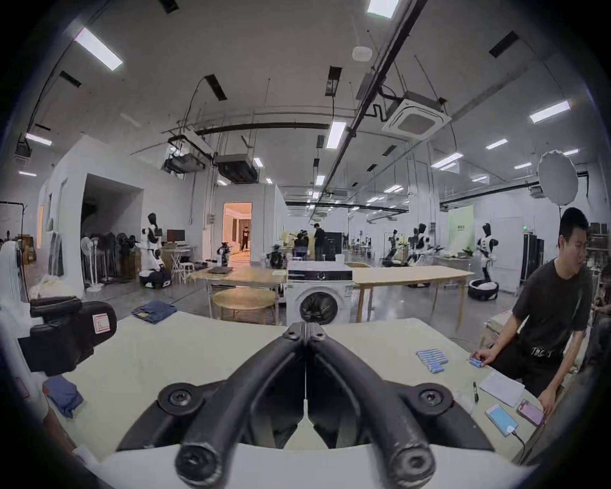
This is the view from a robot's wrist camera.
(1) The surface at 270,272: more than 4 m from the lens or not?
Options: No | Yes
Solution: No
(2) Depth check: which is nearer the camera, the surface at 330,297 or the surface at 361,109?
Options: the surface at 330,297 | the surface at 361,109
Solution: the surface at 330,297
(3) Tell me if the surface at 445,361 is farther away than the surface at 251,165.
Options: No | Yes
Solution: No
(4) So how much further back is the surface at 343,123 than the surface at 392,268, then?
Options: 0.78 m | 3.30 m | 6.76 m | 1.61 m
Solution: 0.78 m
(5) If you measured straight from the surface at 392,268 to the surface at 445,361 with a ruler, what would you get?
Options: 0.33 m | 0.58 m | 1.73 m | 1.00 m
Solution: 1.73 m
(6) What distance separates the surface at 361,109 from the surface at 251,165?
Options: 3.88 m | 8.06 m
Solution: 3.88 m
